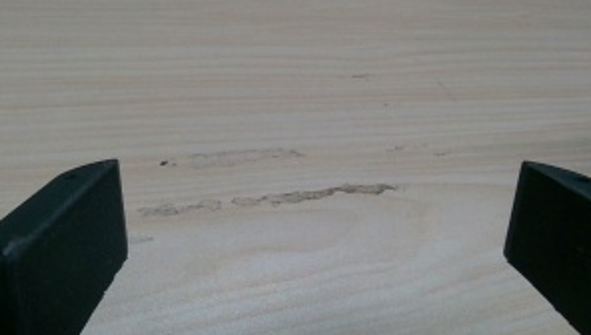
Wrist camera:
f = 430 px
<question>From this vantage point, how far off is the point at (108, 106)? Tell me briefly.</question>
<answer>Maybe 19.3 cm.</answer>
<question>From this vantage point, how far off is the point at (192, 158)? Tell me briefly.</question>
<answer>Maybe 17.8 cm.</answer>
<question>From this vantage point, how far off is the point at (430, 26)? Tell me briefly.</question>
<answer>Maybe 30.1 cm.</answer>
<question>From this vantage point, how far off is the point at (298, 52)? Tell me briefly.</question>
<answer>Maybe 25.0 cm.</answer>
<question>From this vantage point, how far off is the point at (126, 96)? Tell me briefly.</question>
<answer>Maybe 20.0 cm.</answer>
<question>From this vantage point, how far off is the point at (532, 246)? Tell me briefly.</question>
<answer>Maybe 9.9 cm.</answer>
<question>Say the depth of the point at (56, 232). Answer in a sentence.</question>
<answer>I'd estimate 6.3 cm.</answer>
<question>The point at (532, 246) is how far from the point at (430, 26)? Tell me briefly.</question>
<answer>Approximately 23.6 cm.</answer>
